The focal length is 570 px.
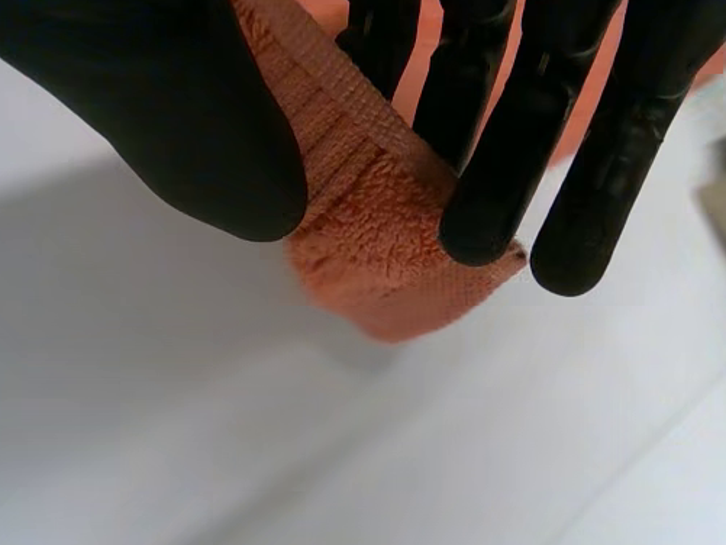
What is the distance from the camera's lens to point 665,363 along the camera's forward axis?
0.274m

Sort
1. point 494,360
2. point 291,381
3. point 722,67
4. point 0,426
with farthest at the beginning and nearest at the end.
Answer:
point 722,67
point 494,360
point 291,381
point 0,426

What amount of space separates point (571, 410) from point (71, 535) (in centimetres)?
19.0

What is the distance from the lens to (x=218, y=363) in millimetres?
184

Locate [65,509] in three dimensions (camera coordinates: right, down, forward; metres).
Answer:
(-0.082, 0.066, 0.161)

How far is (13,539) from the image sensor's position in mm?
156

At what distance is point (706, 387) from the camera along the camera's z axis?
11.22 inches

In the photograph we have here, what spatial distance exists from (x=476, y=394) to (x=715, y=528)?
6.25 inches

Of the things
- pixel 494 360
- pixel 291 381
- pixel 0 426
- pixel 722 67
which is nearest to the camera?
pixel 0 426

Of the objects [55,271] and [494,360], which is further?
[494,360]

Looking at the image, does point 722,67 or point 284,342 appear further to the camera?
point 722,67

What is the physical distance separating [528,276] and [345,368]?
0.094m

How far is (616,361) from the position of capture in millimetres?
259

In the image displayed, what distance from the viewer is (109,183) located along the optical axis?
7.02 inches

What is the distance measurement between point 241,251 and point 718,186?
272 millimetres

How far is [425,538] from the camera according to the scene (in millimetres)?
203

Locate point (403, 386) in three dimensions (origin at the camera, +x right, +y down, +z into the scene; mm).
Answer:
(15, 42, 209)

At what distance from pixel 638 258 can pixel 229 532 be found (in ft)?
0.732

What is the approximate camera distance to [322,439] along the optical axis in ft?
0.637

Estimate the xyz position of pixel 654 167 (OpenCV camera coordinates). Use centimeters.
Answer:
(15.6, -5.6, 29.7)

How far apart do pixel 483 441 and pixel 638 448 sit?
0.089 meters

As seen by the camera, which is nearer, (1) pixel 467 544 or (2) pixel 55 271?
(2) pixel 55 271

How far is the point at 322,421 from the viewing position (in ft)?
0.639
